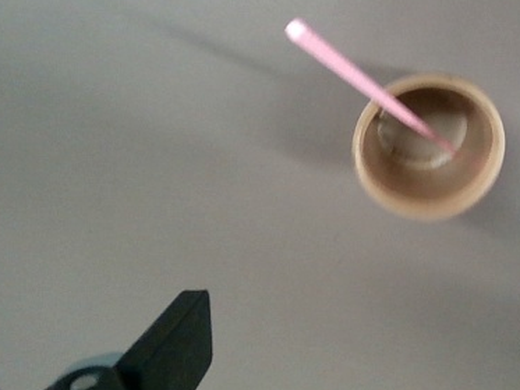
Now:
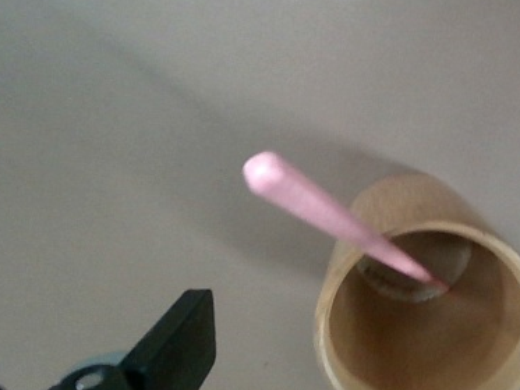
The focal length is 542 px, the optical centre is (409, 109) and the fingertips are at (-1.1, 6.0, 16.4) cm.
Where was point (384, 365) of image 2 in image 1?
[409, 193]
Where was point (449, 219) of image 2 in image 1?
[436, 77]
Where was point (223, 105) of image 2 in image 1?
[262, 53]
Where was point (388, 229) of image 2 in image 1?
[391, 87]
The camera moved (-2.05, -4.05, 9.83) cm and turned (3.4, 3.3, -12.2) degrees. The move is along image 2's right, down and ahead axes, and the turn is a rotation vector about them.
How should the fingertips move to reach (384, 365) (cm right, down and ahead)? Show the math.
In image 1: (409, 193)
Lens distortion: small
With the camera's turn undone = (409, 193) rotated by (-3.4, -3.3, 12.2) degrees = (356, 221)
Shift in y = 221 - 365 = -144 px
Pixels from centre = 221 - 109 = 112 px
Depth = (focal length · move down - pixels from centre · move ahead) / shift = (542 · (-4.05) - 112 · 9.83) / (-144) = (-2195.1 - 1100.96) / (-144) = -3296.06 / (-144) = 22.9 cm
Right of the camera = (x - centre x) · depth / focal length = (384 - 409) · 22.9 / 542 = -1.1 cm
Down from the camera = (y - centre y) · depth / focal length = (365 - 109) · 22.9 / 542 = 10.8 cm
From the fingertips = (right, down, depth) - fingertips = (-1.1, 10.8, 22.9) - (-1.1, 6.0, 16.4) = (0.0, 4.8, 6.5) cm
Between the fingers? no
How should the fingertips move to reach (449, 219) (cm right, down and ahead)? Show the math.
In image 1: (436, 77)
Lens distortion: small
With the camera's turn undone = (436, 77) rotated by (-3.4, -3.3, 12.2) degrees = (408, 112)
Shift in y = 112 - 219 = -107 px
Pixels from centre = 112 - 109 = 3 px
Depth = (focal length · move down - pixels from centre · move ahead) / shift = (542 · (-4.05) - 3 · 9.83) / (-107) = (-2195.1 - 29.49) / (-107) = -2224.59 / (-107) = 20.8 cm
Right of the camera = (x - centre x) · depth / focal length = (449 - 409) · 20.8 / 542 = 1.5 cm
Down from the camera = (y - centre y) · depth / focal length = (219 - 109) · 20.8 / 542 = 4.2 cm
From the fingertips = (right, down, depth) - fingertips = (1.5, 4.2, 20.8) - (-1.1, 6.0, 16.4) = (2.6, -1.8, 4.4) cm
Between the fingers? no
